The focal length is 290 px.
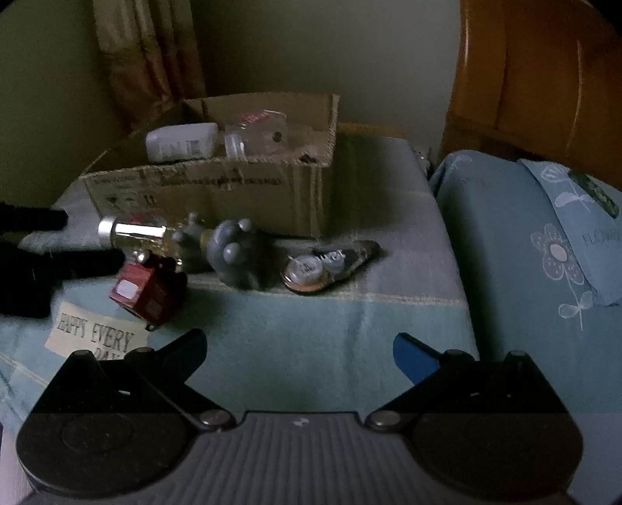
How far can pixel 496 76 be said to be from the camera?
1.485 feet

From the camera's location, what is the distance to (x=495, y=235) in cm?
41.2

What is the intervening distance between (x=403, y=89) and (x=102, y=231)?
842 mm

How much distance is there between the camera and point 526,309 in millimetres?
319

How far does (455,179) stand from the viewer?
0.56m

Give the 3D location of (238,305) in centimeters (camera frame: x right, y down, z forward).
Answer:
(-4.6, 2.9, 21.5)

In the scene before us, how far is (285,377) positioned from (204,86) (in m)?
0.78

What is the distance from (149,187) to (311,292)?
0.17 metres

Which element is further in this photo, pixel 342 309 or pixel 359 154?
pixel 359 154

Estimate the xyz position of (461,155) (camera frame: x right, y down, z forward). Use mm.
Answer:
(392, -272, 589)

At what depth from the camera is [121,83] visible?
1.665ft

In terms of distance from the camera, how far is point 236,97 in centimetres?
37.9

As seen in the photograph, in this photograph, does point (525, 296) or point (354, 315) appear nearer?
point (354, 315)

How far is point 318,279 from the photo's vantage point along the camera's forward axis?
0.722 feet

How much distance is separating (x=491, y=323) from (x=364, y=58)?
0.76 meters

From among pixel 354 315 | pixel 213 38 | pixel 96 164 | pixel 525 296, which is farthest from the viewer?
pixel 213 38

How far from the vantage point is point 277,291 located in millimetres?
222

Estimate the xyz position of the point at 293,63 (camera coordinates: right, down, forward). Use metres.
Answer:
(-0.020, -0.609, 0.711)

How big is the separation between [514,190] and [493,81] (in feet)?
0.89

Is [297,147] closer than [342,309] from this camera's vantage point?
No

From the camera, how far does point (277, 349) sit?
0.626 ft

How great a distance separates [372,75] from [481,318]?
28.45 inches

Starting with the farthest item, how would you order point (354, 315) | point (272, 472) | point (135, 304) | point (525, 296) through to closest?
point (525, 296) → point (354, 315) → point (135, 304) → point (272, 472)
